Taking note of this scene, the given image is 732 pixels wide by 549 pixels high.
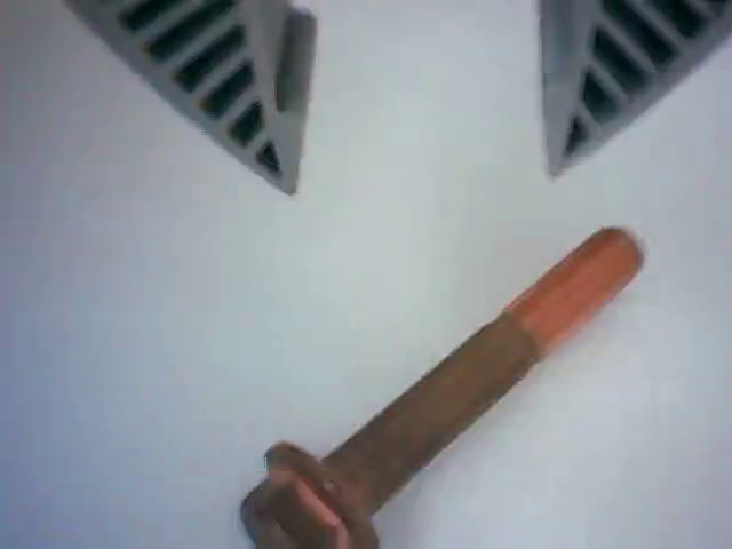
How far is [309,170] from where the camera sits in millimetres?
182

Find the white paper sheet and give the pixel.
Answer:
[137,343]

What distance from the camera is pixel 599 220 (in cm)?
17.6
